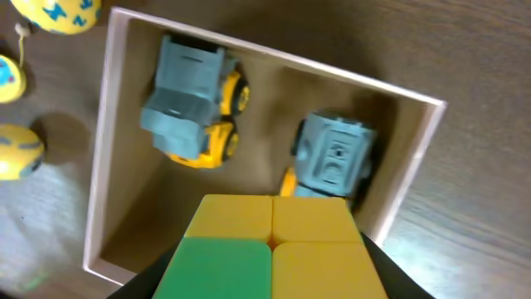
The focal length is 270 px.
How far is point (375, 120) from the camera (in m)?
0.235
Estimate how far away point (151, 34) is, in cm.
18.7
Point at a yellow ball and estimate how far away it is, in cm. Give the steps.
Location: (21, 144)
Endpoints: (22, 127), (22, 177)
Apparent span = 177 - 127 = 50 px
True span ≈ 5.3 cm
Distance from the camera = focal length · true span / apparent span = 270 · 5.3 / 50 = 28.6 cm
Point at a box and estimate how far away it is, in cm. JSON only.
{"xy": [148, 191], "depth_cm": 26.5}
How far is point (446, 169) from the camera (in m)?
0.236
